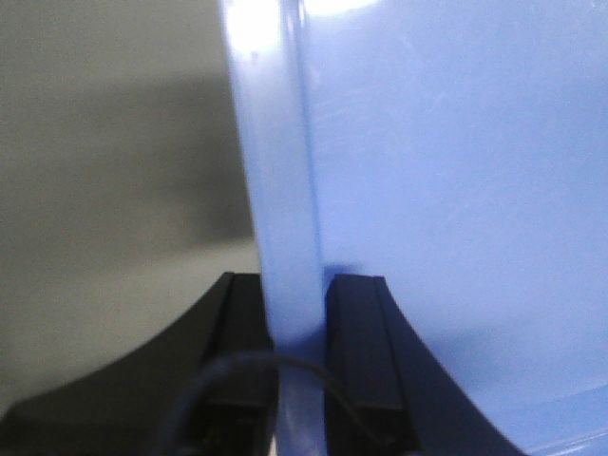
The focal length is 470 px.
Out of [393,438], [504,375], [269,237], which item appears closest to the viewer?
[393,438]

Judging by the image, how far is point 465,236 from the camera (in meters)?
0.141

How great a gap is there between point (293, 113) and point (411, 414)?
5.1cm

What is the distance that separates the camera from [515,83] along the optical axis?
0.132 metres

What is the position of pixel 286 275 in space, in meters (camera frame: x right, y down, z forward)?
(-0.001, 0.013, 0.090)

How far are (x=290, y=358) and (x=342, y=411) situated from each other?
0.021m

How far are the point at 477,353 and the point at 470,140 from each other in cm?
7.5

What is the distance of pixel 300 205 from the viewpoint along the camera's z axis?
0.088 meters

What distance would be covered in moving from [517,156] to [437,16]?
46 millimetres

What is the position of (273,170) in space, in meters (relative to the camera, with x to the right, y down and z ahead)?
(-0.004, -0.006, 0.085)

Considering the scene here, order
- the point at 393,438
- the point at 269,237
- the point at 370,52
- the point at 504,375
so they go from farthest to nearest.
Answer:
the point at 504,375 → the point at 370,52 → the point at 269,237 → the point at 393,438

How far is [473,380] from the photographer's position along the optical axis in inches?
6.61

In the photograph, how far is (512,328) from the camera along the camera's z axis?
15.9 cm

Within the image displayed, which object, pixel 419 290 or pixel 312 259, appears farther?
pixel 419 290

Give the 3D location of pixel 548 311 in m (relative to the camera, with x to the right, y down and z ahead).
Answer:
(0.086, 0.035, 0.162)

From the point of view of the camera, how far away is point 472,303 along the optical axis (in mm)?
151

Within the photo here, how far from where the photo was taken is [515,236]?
0.144 meters

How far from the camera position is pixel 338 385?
7.5 cm

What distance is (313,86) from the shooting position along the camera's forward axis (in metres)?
0.129

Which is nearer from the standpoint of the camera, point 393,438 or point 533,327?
point 393,438

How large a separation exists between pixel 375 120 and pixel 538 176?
0.175 feet

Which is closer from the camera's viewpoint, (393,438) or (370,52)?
(393,438)

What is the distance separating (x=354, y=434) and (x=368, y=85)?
0.282ft
